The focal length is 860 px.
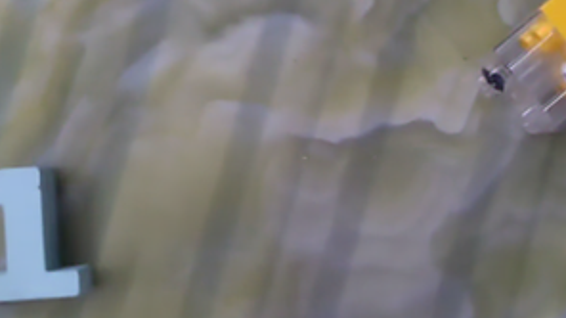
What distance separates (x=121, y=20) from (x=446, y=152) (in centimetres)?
11.5

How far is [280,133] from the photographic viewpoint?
28.5cm

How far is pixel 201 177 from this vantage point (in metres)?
0.286

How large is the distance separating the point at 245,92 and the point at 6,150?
0.079 m

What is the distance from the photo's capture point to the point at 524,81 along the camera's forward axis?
256mm

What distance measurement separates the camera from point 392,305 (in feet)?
0.930

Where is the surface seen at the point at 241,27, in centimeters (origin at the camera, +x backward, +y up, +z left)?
(-28.5, 4.3, 1.3)

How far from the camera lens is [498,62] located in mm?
257

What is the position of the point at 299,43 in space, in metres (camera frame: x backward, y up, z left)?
(-0.285, 0.038, -0.005)

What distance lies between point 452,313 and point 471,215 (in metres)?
0.033

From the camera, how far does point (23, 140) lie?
28.7 centimetres

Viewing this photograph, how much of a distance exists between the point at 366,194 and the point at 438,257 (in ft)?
0.105

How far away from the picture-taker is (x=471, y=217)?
28.2 cm

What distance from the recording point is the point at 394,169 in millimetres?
283

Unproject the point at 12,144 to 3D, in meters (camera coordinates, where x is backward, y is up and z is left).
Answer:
(-0.288, 0.005, 0.087)

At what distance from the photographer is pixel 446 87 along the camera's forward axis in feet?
0.928

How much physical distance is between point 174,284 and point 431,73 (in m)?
0.109
